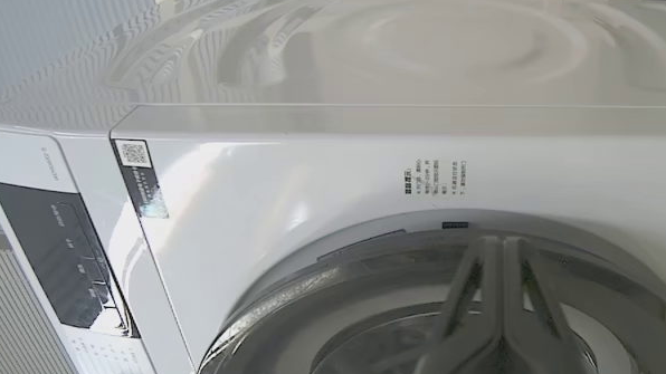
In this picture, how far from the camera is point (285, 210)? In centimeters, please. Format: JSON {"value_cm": 43.1}
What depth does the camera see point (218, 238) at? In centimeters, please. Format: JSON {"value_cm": 45.5}
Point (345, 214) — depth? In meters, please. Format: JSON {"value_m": 0.423}
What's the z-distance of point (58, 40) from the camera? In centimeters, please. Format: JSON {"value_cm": 135.1}
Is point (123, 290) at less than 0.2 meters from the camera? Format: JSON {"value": false}
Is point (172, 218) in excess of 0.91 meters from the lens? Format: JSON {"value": false}
